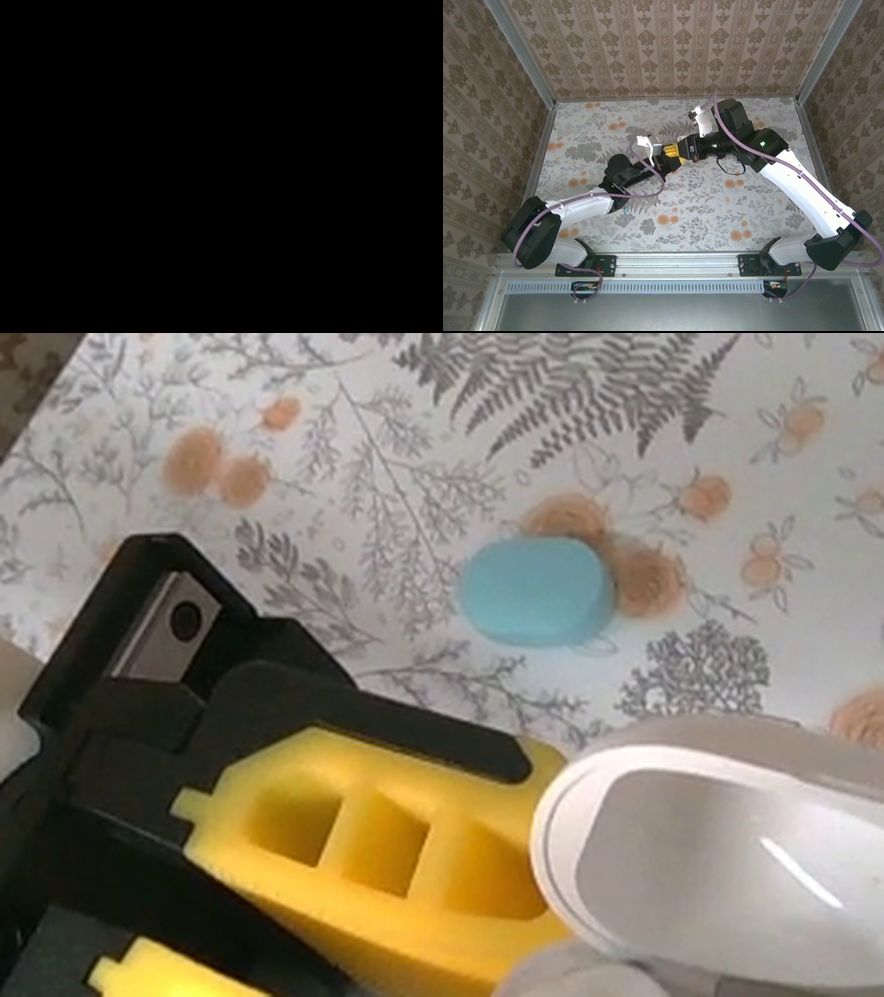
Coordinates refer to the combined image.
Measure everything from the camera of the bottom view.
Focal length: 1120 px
Q1. Estimate depth: the spot at (445, 975).
A1. 117 mm

Q2. Estimate depth: the spot at (125, 702).
A2. 139 mm

Q3. How far from the camera would you say the teal case at (532, 587) is?
A3. 442 mm

Q4. Give the depth of the spot at (305, 590) relative to the camera.
A4. 521 mm

Q5. Camera-wise, the spot at (282, 635) or the spot at (821, 371), which is closer?
A5. The spot at (282, 635)

Q6. Depth estimate for the spot at (222, 471), please.
A6. 570 mm

